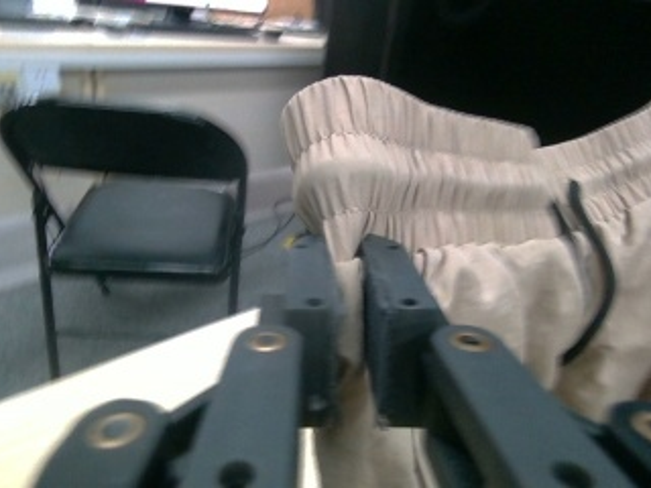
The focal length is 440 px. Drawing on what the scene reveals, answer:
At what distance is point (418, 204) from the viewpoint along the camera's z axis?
152mm

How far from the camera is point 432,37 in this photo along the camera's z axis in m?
1.463

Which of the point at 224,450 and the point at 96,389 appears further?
the point at 96,389

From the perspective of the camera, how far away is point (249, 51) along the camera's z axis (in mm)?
1528

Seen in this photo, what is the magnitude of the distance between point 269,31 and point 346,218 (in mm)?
1901

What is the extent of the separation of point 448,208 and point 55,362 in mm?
1213

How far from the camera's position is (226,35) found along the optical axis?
1.586m

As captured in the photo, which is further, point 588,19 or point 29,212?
point 29,212

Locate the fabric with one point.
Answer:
[481, 204]

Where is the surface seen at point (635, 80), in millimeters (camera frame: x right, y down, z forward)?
(707, -374, 1041)

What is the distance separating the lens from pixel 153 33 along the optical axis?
4.583 feet

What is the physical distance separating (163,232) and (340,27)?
85.8 cm

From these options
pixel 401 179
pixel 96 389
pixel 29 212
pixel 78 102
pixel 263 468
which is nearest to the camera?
pixel 263 468

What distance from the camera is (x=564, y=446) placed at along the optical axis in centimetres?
5.2

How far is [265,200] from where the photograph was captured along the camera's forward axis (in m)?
1.975

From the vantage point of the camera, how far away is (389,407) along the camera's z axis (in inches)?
3.17

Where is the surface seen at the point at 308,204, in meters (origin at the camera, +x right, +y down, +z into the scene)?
(-0.005, -0.011, 0.127)

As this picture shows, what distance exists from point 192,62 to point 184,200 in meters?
0.534
